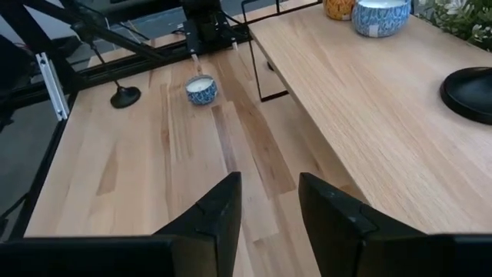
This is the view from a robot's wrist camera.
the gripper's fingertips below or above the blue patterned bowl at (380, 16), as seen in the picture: below
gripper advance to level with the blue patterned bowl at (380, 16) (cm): 20.9
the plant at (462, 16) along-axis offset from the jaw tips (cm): 18.9
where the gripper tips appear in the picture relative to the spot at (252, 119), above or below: below
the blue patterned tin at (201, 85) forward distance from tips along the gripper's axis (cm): 40.4
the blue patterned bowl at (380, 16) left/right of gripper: right
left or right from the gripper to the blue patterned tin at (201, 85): left
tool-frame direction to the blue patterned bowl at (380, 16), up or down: up
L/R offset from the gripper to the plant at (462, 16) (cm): 20.8 to the right
